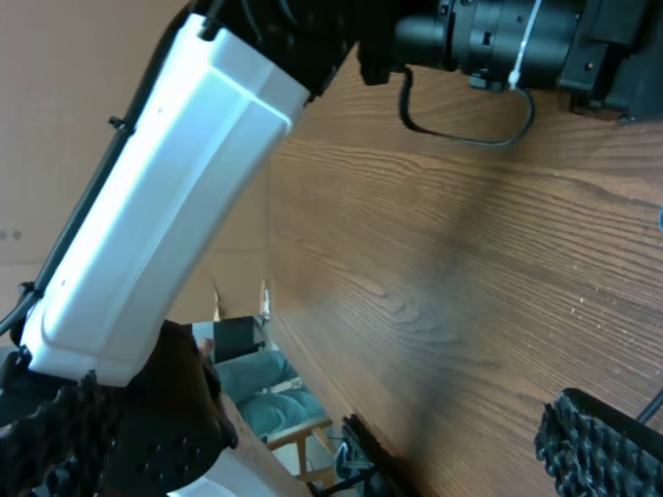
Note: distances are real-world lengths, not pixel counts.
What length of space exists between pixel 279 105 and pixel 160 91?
5.2cm

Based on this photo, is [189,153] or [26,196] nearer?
[189,153]

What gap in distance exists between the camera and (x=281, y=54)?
7.31 inches

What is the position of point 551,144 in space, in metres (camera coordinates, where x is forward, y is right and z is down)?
(0.313, 0.156, -0.074)

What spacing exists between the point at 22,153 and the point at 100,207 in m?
0.708

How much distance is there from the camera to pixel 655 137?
25.0 cm

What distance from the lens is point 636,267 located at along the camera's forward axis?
26.5 centimetres

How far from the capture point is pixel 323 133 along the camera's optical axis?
2.155ft

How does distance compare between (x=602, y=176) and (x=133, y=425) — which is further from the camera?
(x=602, y=176)

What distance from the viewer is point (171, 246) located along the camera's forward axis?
214 mm

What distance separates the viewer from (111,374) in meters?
0.232

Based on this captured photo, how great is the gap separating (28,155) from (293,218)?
462 mm

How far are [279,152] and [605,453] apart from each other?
2.651ft

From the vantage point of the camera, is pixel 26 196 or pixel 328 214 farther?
pixel 26 196

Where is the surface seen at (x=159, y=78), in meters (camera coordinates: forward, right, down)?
(0.202, -0.077, -0.077)

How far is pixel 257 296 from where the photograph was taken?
3.218 ft

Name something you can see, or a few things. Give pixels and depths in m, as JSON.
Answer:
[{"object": "white strap", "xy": [521, 43], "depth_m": 0.196}]

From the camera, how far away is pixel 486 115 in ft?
1.198
